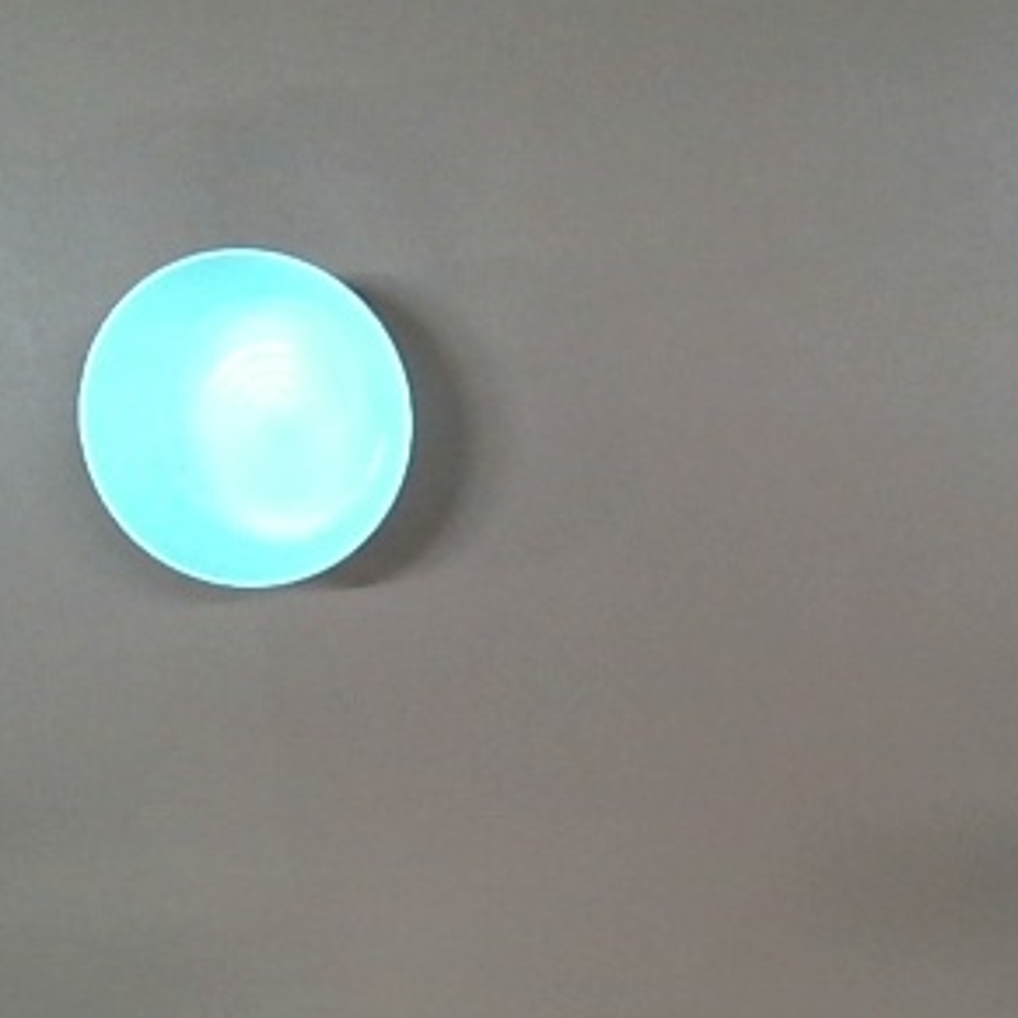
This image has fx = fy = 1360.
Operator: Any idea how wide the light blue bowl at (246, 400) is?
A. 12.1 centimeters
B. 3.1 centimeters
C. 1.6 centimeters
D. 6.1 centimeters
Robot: A
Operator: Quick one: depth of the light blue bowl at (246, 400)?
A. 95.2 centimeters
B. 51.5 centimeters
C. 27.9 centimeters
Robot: B
